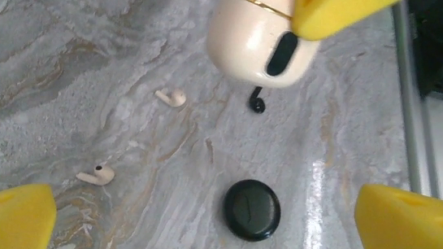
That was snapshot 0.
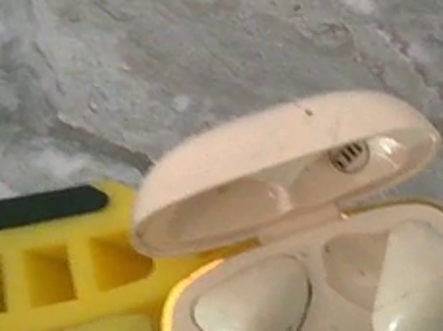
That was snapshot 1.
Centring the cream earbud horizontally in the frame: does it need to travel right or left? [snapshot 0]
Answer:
right
